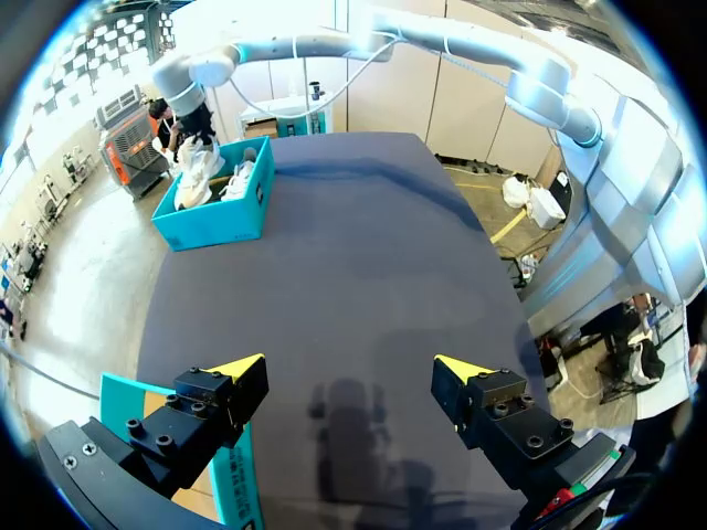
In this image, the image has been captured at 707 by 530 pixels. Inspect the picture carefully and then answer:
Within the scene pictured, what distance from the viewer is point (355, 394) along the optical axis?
0.378 m

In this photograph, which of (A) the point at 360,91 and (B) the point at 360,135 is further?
(A) the point at 360,91

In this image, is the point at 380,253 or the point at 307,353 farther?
the point at 380,253

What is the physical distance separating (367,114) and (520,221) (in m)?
1.842

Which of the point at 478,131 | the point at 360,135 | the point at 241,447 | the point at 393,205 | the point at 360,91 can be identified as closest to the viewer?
the point at 241,447

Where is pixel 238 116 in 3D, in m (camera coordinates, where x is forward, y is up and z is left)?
(1.463, 1.284, 0.941)

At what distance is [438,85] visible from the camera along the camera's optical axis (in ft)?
5.024

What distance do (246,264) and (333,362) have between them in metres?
0.316

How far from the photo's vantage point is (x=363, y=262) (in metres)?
0.543

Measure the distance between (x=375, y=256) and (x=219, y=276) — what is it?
0.388 metres

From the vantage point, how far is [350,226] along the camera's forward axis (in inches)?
23.93

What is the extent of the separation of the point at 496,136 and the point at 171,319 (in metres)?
2.947

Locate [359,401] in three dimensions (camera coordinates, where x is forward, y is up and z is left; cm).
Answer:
(37.1, -23.3, -1.5)

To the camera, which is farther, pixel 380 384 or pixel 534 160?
pixel 534 160

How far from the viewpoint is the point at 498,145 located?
1.959 metres

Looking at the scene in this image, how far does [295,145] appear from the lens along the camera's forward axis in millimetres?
896

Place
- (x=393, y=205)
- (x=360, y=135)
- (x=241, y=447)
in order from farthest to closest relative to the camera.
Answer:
(x=360, y=135) > (x=393, y=205) > (x=241, y=447)

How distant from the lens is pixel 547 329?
25.74 inches

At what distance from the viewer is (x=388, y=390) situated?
0.382 m

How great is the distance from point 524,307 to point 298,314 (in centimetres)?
86.2

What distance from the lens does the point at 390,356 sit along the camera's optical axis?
0.420 meters

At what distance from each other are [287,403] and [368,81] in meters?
2.342

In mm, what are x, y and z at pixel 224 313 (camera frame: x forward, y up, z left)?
(460, -94, 281)
